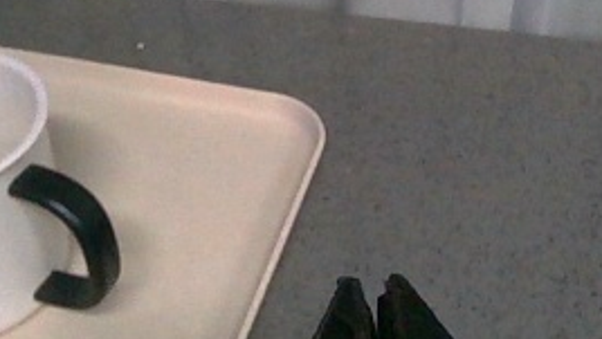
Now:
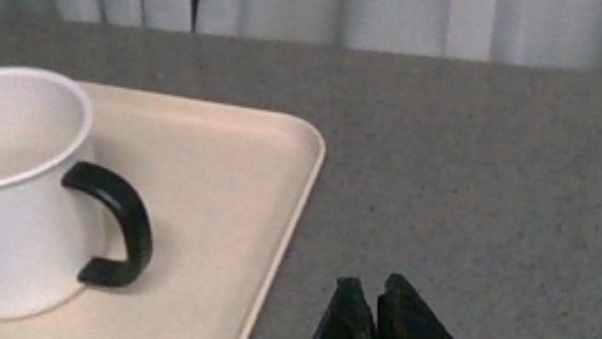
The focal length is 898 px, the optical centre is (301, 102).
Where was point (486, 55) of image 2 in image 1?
[507, 22]
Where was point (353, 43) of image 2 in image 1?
[358, 8]
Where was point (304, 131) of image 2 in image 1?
[301, 114]
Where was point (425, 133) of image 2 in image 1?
[439, 116]
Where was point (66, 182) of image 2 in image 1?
[14, 191]
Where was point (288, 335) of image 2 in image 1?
out of view
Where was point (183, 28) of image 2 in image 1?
out of view
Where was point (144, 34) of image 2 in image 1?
out of view
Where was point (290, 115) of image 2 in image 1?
[286, 95]
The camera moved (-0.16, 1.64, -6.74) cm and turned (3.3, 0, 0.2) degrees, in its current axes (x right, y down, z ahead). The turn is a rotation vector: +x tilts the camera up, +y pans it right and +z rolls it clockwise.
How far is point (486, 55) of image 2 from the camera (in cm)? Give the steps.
Match in image 1: (507, 22)
Lens distortion: small
Corrected for the turn = (507, 22) rotated by (-3.3, 0, -0.2) degrees = (506, 73)
Parallax in x = 506 - 486 = 20 px
Pixels from centre = 506 - 301 = 205 px
Depth = (focal length * move right - pixels from centre * move ahead) / parallax = (898 * (-0.16) - 205 * (-6.74)) / 20 = (-143.68 - (-1381.7)) / 20 = 1238.02 / 20 = 61.9 cm
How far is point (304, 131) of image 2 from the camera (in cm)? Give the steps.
Match in image 1: (301, 114)
Lens distortion: small
Corrected for the turn = (301, 114) rotated by (-3.3, 0, -0.2) degrees = (301, 166)
Parallax in y = 166 - 131 = 35 px
Pixels from centre = 166 - 102 = 64 px
Depth = (focal length * move down - pixels from centre * move ahead) / parallax = (898 * 1.64 - 64 * (-6.74)) / 35 = (1472.72 - (-431.36)) / 35 = 1904.08 / 35 = 54.4 cm
